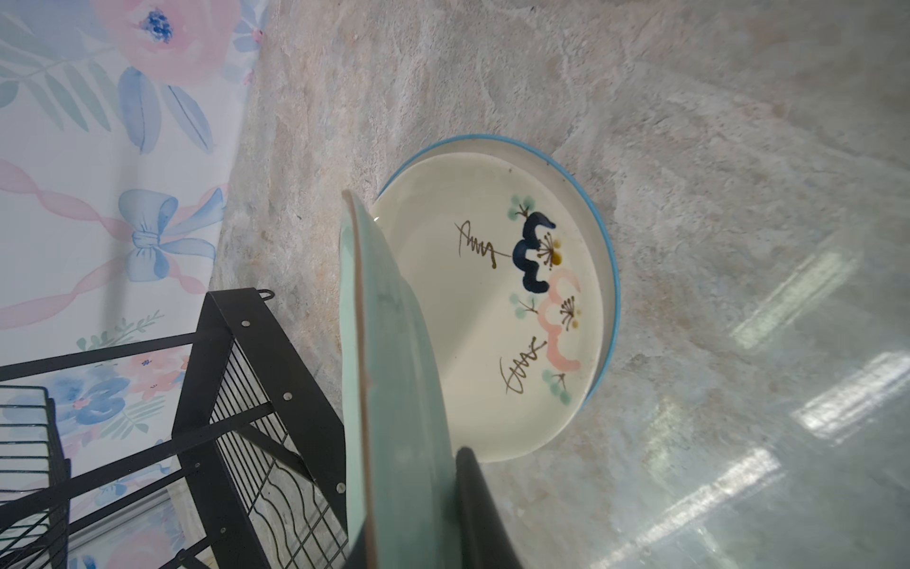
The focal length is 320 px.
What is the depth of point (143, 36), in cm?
33.9
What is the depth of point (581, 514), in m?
0.215
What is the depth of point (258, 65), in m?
0.382
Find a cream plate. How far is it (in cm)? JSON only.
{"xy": [491, 226], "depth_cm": 21.5}
